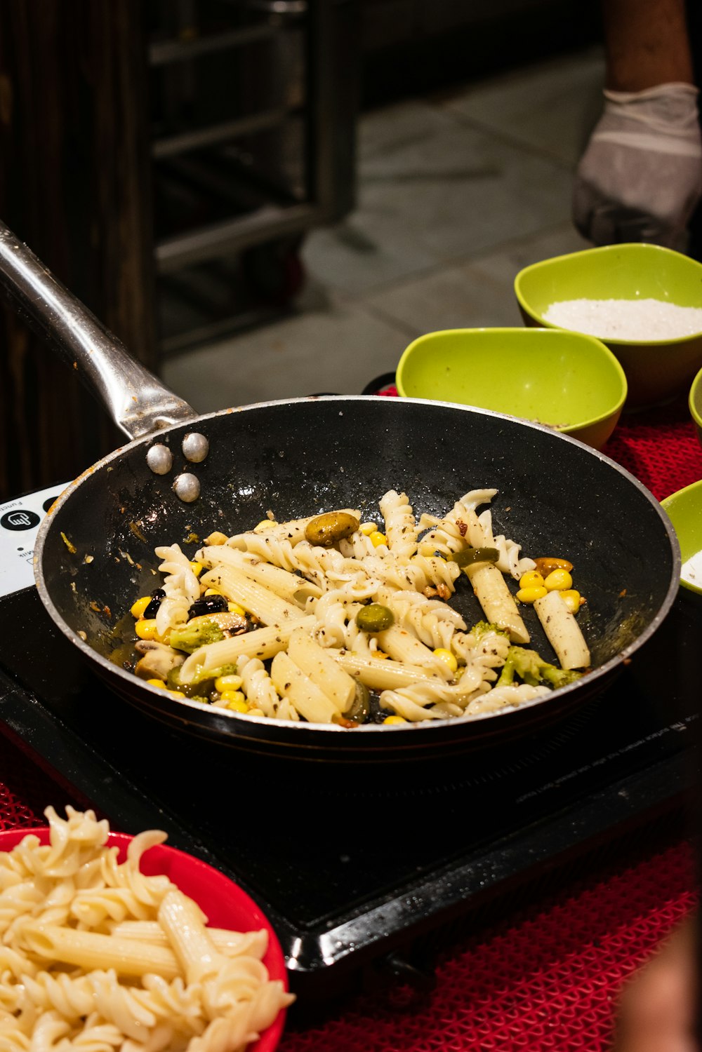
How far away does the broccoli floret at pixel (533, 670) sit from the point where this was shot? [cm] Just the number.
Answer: 71.2
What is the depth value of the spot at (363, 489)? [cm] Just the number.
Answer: 83.7
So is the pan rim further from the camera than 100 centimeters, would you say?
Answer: Nope.
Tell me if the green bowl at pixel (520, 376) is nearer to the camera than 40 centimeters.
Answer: Nope.
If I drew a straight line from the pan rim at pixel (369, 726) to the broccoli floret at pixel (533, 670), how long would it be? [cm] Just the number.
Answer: 12.2
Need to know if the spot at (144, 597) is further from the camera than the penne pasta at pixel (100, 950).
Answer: Yep.
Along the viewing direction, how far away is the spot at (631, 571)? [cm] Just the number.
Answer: 74.9
